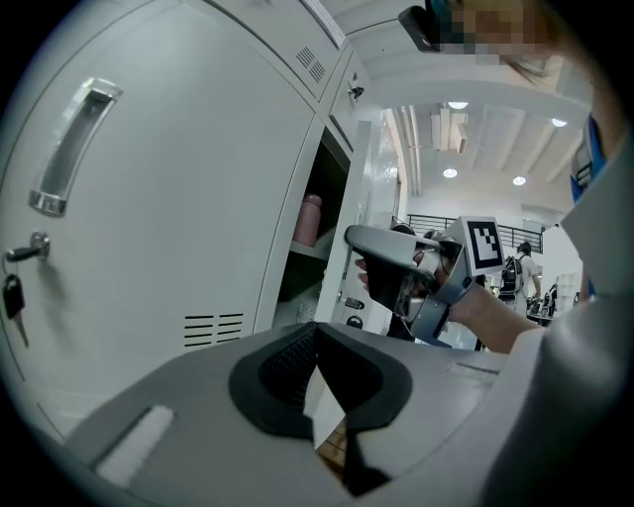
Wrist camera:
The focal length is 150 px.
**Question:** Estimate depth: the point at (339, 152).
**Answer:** 285 mm

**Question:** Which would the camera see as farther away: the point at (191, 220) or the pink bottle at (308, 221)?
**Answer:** the pink bottle at (308, 221)

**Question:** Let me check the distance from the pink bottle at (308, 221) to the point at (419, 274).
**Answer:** 270 mm

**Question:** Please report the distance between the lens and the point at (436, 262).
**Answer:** 135 mm

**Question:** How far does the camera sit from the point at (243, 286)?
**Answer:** 159 mm

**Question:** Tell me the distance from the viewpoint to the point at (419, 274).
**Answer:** 152 mm

